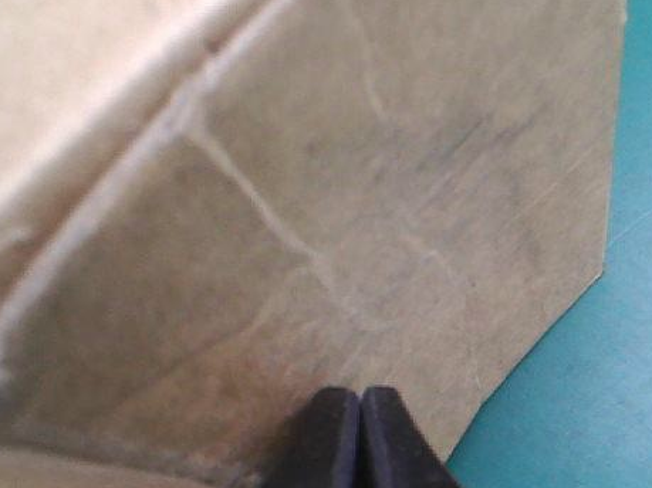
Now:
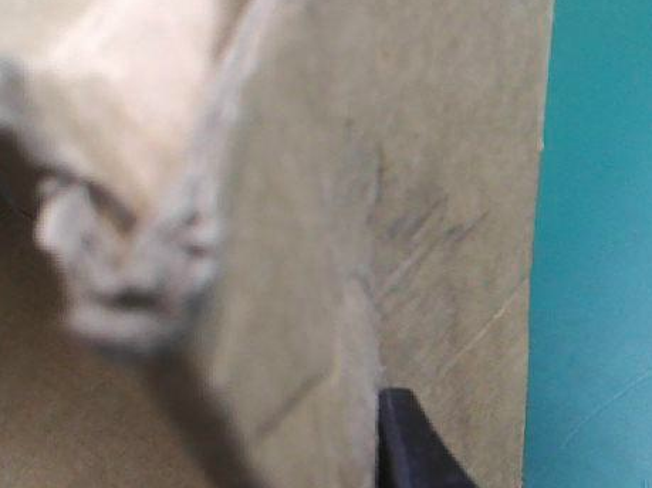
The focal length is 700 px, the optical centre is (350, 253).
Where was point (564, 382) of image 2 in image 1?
[620, 187]
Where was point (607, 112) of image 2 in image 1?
out of view
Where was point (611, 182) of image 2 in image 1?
out of view
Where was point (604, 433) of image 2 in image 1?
[651, 235]
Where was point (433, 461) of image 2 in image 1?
on the gripper
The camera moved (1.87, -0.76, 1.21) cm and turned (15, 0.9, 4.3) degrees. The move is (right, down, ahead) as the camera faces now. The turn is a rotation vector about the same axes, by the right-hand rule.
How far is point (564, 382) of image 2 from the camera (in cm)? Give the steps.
Match in image 1: (620, 187)
Lens distortion: small
Corrected for the turn = (620, 187) rotated by (-15, -0.9, -4.3) degrees = (610, 351)
Parallax in x = 610 - 564 = 46 px
Pixels from centre = 610 - 350 = 260 px
Depth = (focal length × move right - pixels from centre × move ahead) / parallax = (700 × 1.87 - 260 × 1.21) / 46 = (1309 - 314.6) / 46 = 994.4 / 46 = 21.6 cm
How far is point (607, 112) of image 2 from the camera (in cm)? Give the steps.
Match in image 1: out of view, so can't triangulate
Depth by eye ≈ 26.8 cm
